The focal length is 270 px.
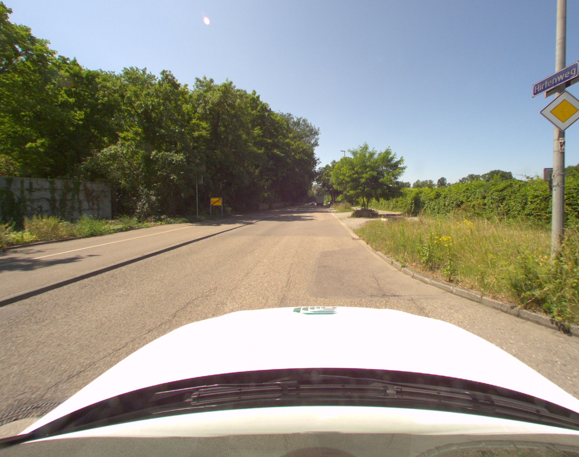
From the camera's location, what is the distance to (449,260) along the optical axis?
17.3 feet

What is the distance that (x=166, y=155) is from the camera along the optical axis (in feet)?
55.6

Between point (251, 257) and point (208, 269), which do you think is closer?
point (208, 269)

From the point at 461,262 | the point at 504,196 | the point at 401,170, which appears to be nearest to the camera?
the point at 461,262

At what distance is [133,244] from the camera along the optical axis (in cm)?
923

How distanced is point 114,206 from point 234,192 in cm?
1068

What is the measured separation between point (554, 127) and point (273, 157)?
117 ft

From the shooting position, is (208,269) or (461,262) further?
(208,269)

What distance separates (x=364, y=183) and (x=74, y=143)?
26.5 meters

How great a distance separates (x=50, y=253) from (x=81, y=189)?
1165 cm

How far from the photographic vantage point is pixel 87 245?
30.6 feet

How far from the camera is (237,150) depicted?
23.7m

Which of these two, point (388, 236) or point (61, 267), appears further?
point (388, 236)

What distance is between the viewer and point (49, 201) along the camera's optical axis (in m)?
15.6

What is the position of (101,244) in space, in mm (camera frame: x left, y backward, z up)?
(6039, -9368, -468)

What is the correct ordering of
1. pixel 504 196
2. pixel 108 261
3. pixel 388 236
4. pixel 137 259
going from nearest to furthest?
1. pixel 108 261
2. pixel 137 259
3. pixel 388 236
4. pixel 504 196

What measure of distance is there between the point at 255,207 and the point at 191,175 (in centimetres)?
2254

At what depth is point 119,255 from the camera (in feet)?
24.8

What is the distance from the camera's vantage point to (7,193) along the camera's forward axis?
1408cm

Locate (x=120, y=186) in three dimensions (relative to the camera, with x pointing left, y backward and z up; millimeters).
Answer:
(12182, -20560, 3109)

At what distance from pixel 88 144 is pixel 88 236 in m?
24.3

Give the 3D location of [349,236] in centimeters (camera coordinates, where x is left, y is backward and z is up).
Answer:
(-278, -1200, -32)

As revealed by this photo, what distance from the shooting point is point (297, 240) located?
34.7 feet
